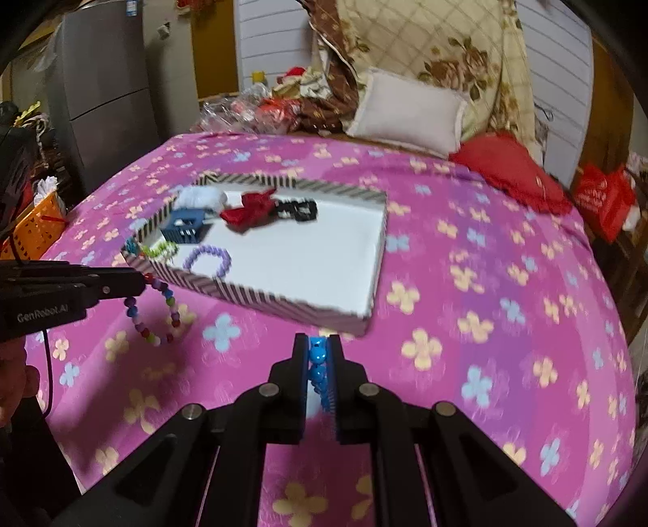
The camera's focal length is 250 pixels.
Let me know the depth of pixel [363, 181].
About 44.7cm from the camera.

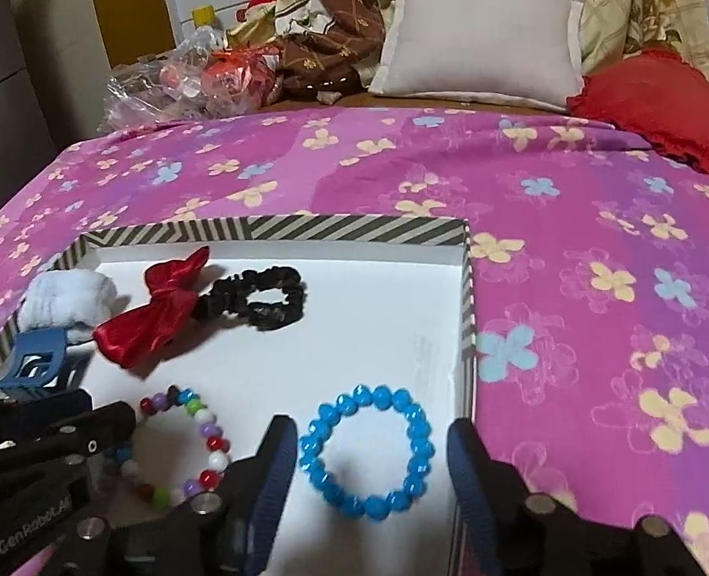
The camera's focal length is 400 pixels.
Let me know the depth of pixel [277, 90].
About 77.9cm from the camera.

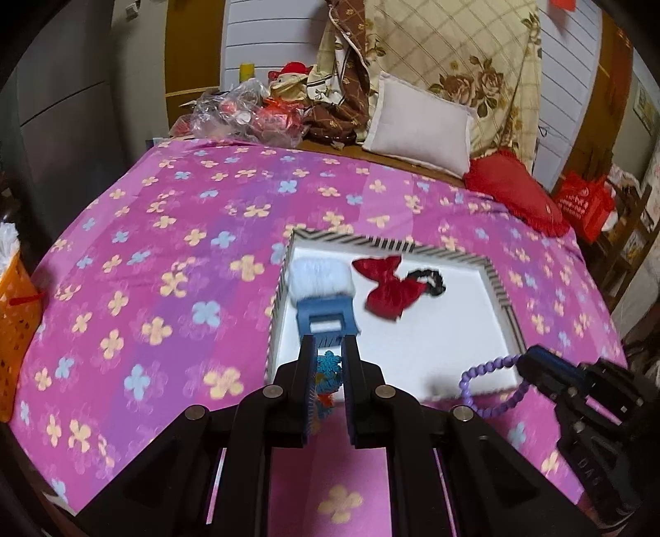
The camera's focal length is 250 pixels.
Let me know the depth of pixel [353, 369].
About 9.1cm from the camera.

